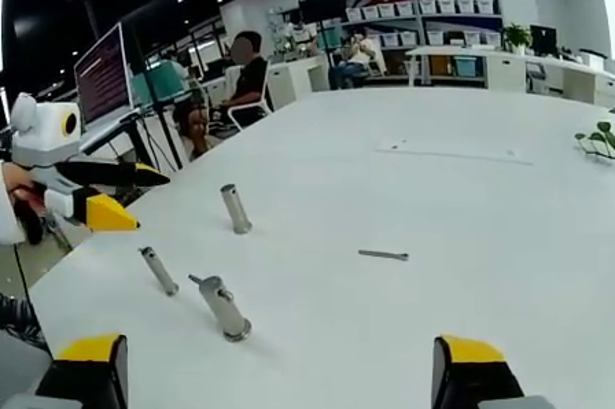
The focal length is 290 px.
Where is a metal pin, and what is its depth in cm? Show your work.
Position in the image: (242, 225)
Edges: (224, 185), (244, 232)
Span in the image = √((244 − 224)² + (232 − 185)²) = 51 px
Actual span ≈ 6.8 cm
Distance from the camera = focal length × actual span / span in the image = 290 × 6.8 / 51 = 38.7 cm
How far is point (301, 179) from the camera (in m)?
0.472
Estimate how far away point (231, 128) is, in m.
2.242
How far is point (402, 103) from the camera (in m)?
0.718
